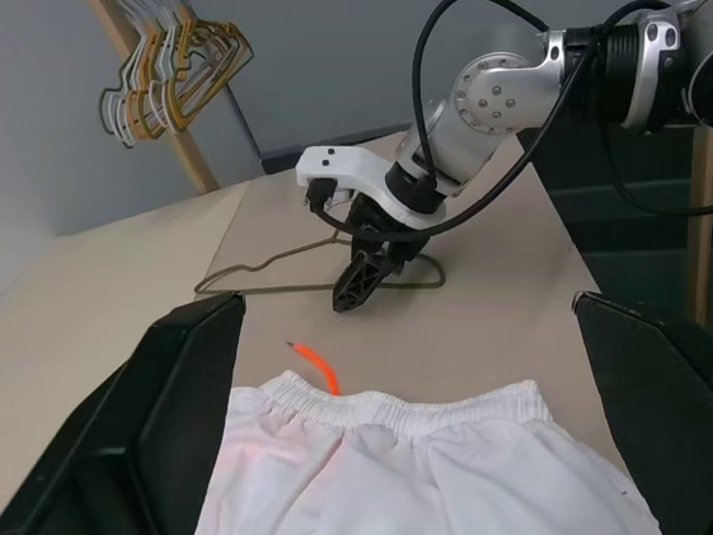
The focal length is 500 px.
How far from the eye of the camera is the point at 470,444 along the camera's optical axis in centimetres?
27.4

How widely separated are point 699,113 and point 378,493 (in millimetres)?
270

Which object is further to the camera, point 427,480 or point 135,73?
point 135,73

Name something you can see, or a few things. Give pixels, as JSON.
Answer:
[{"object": "wire hanger", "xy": [287, 266]}]

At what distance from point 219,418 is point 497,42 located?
29.3 cm

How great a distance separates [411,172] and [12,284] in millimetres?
704

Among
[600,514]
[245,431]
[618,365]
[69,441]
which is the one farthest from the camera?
[245,431]

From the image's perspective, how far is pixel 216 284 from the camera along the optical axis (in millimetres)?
555

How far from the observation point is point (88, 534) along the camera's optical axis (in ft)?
0.194

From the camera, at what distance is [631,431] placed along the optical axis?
8.3 cm

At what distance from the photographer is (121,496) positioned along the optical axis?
0.062 metres

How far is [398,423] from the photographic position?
0.307 meters

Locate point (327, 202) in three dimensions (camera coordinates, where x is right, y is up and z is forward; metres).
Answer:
(-0.023, 0.049, 0.385)

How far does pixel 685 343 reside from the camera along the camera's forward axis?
2.79 inches

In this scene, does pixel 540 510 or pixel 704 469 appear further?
pixel 540 510

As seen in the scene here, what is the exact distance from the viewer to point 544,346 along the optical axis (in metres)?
0.332

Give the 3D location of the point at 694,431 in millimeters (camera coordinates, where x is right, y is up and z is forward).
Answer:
(47, -23, 67)

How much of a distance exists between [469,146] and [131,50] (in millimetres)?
593
